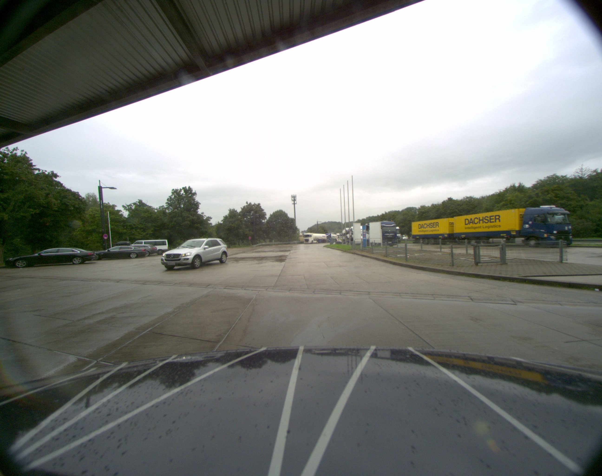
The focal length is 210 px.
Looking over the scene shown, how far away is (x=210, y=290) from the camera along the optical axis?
7153 millimetres

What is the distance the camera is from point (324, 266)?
12.3 meters

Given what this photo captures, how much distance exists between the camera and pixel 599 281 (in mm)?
6111

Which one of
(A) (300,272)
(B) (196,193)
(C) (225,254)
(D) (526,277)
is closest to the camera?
(D) (526,277)

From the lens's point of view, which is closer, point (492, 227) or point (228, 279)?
point (228, 279)

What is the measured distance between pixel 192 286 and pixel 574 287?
37.7 feet

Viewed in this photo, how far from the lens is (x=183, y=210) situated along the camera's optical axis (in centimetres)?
4096

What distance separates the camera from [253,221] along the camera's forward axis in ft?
200

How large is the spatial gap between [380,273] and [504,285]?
4011 millimetres

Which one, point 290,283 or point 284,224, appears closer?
point 290,283

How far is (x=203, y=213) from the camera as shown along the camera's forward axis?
46308mm

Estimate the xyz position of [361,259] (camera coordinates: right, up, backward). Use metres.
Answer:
(4.41, -1.38, -15.73)

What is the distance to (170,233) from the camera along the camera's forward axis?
1612 inches

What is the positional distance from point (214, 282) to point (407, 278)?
7590mm

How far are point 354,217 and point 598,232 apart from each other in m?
35.4

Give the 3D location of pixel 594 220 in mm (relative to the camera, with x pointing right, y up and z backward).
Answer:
(42183, 2843, -30546)

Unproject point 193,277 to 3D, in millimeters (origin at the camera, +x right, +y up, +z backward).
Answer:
(-4939, -1708, -9624)

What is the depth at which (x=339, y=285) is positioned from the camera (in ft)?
24.1

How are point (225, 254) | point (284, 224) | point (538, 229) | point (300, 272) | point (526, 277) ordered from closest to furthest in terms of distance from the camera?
point (526, 277) < point (300, 272) < point (225, 254) < point (538, 229) < point (284, 224)

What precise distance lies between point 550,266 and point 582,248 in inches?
732

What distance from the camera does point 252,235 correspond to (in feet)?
187

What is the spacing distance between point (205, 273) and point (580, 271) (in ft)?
49.8

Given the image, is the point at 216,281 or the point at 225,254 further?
the point at 225,254
